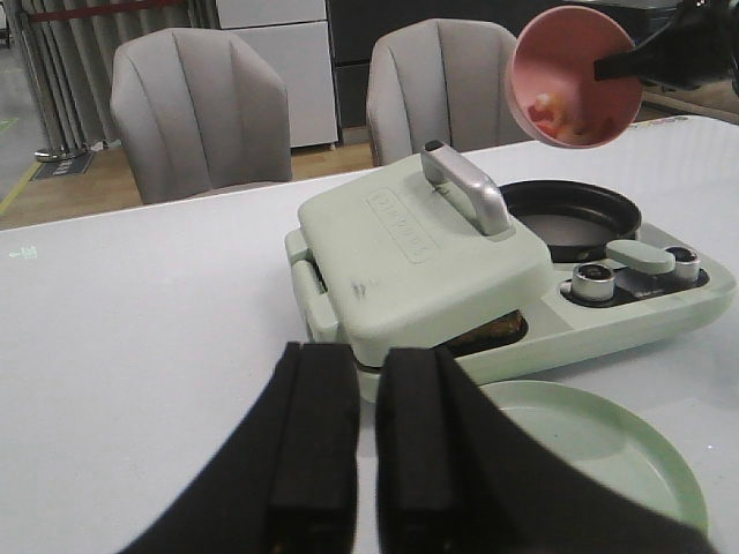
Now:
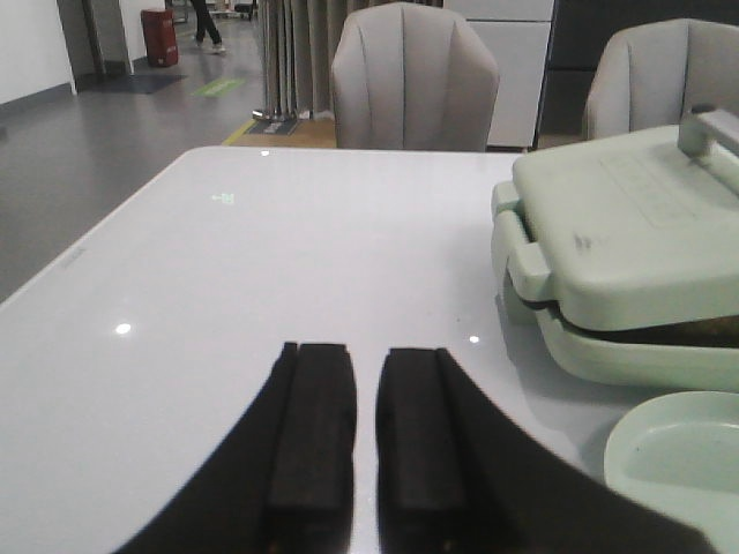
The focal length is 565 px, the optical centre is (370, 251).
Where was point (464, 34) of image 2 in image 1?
[243, 54]
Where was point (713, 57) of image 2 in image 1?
[462, 52]
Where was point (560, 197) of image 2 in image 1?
[338, 244]
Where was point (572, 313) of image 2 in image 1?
[361, 356]
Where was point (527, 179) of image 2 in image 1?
[311, 226]
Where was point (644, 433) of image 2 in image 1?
hidden
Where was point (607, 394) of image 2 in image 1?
hidden
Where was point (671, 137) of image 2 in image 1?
[418, 167]
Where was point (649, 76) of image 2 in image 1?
[414, 77]
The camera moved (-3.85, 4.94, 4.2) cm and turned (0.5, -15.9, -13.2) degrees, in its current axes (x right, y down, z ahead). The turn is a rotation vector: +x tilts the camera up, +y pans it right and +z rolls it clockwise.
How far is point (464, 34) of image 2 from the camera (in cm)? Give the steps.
Match in image 1: (243, 54)
Lens distortion: small
With the camera's turn undone = (243, 54) rotated by (-0.5, 15.9, 13.2) degrees = (447, 56)
Parallax in y = 56 − 34 = 22 px
Pixels from centre = 56 − 251 = -195 px
Depth = (focal length × move down − pixels from centre × move ahead) ÷ parallax = (565 × 4.94 − (-195) × 4.2) ÷ 22 = (2791.1 − (-819)) ÷ 22 = 3610.1 ÷ 22 = 164.1 cm
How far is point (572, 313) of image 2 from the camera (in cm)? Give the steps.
Match in image 1: (361, 356)
Lens distortion: small
With the camera's turn undone = (361, 356) rotated by (-0.5, 15.9, 13.2) degrees = (494, 378)
Parallax in x = 494 − 572 = -78 px
Pixels from centre = 494 − 370 = 124 px
Depth = (focal length × move right − pixels from centre × move ahead) ÷ parallax = (565 × (-3.85) − 124 × 4.2) ÷ (-78) = (-2175.25 − 520.8) ÷ (-78) = -2696.05 ÷ (-78) = 34.6 cm
